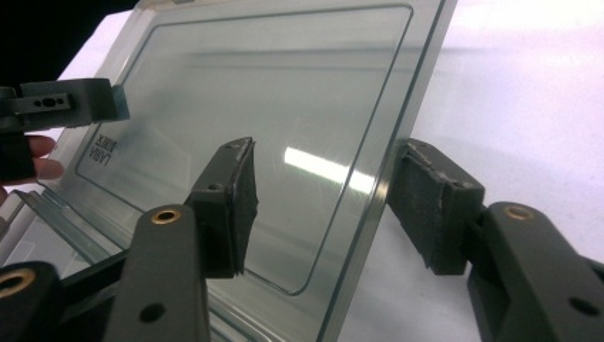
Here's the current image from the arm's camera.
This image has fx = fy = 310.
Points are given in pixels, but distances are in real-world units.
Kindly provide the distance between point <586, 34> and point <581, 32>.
0.2 cm
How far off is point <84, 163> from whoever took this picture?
23.2 cm
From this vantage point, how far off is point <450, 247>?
7.6 cm
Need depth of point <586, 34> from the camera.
10.9 cm
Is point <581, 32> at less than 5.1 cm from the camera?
no
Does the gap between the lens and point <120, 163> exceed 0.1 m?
yes
